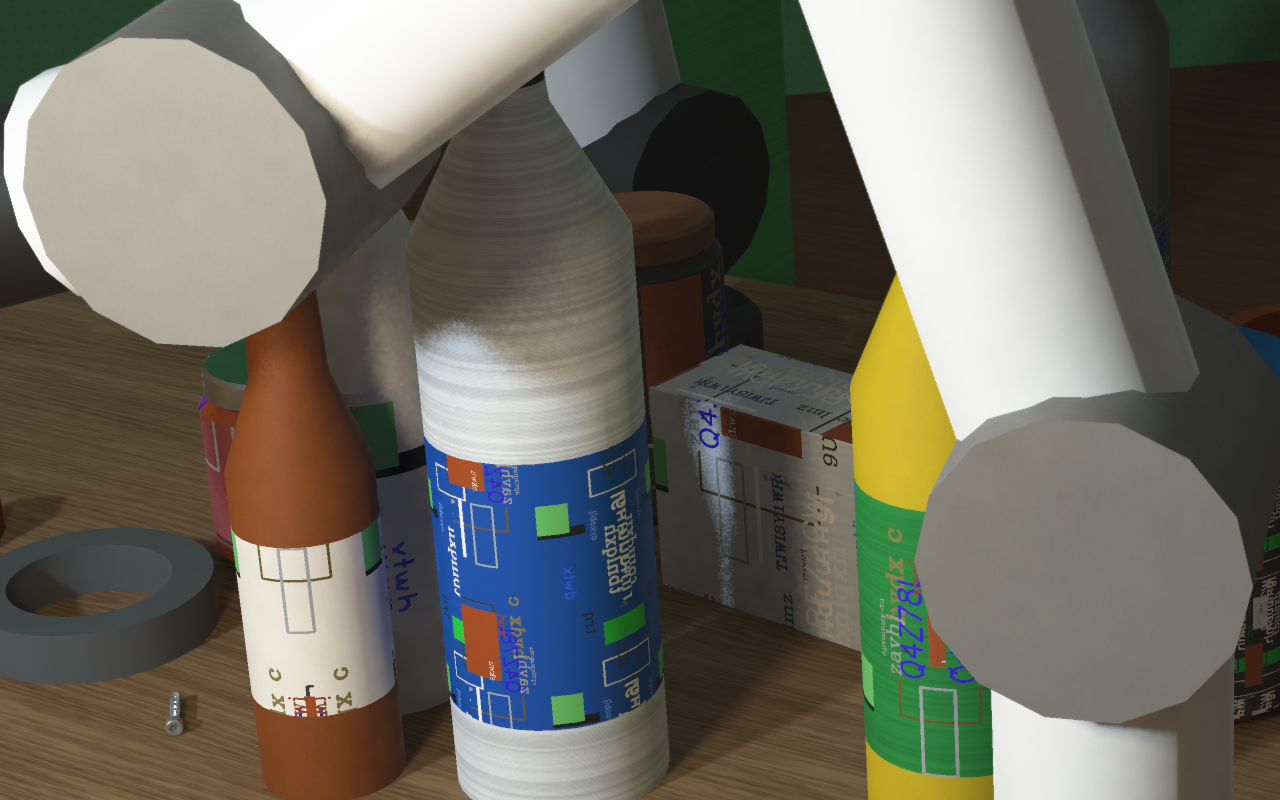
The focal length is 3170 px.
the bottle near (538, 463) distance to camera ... 1.2 meters
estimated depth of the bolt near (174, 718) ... 1.4 meters
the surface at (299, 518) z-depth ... 1.2 meters
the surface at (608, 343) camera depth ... 1.2 meters
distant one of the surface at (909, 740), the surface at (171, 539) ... The surface at (171, 539)
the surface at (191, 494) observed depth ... 1.6 meters
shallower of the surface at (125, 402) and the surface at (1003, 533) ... The surface at (1003, 533)
